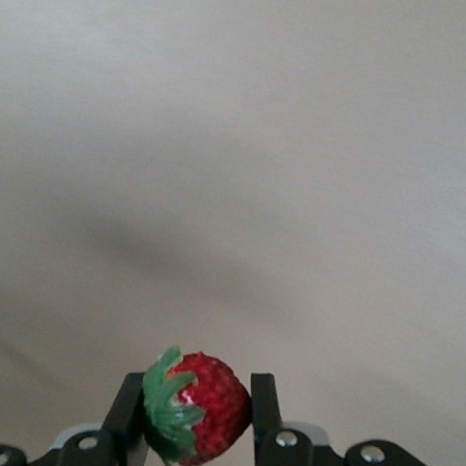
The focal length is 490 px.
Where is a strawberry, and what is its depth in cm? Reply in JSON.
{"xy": [196, 401], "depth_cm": 13.2}
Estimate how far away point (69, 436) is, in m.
0.124
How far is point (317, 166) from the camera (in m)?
0.286
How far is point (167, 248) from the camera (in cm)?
30.7
